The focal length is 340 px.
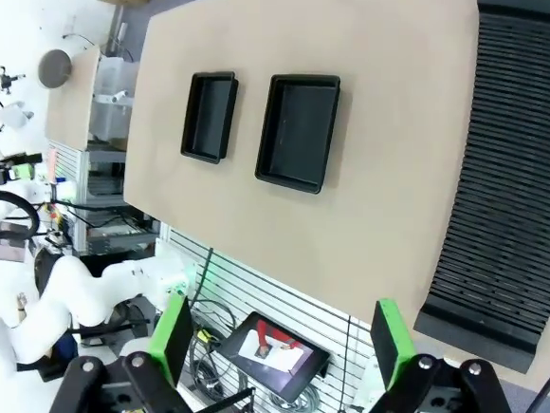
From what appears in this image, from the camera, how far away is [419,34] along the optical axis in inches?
17.07

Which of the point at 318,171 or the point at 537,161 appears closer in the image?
the point at 537,161

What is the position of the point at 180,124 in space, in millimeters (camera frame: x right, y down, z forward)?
(-233, -202, 803)

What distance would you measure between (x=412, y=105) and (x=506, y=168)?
0.165 meters

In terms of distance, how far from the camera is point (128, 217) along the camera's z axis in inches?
95.41

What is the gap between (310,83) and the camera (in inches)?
21.46

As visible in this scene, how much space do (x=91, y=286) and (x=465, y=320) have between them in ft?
2.773

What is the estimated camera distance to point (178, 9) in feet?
2.652

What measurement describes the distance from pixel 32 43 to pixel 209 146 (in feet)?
10.310

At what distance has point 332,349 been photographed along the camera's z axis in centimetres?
71.2

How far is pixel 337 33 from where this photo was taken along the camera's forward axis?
521mm

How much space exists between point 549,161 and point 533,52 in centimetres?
14.3

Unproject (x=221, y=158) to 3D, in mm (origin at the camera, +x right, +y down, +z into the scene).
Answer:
(-108, -98, 680)

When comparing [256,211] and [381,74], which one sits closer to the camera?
[381,74]

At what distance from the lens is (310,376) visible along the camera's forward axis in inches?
26.74

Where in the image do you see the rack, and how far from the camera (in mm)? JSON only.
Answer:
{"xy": [514, 164], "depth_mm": 349}

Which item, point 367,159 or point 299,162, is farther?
point 299,162

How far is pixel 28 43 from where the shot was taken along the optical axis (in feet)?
7.862
